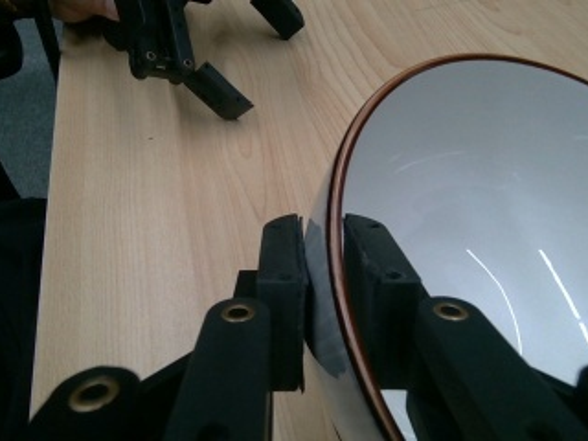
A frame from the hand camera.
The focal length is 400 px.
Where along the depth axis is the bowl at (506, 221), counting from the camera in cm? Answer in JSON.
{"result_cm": 17.0}
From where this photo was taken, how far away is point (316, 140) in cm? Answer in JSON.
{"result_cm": 26.0}
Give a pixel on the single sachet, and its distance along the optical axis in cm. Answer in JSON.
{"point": null, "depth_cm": null}
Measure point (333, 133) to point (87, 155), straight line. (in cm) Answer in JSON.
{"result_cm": 16.2}
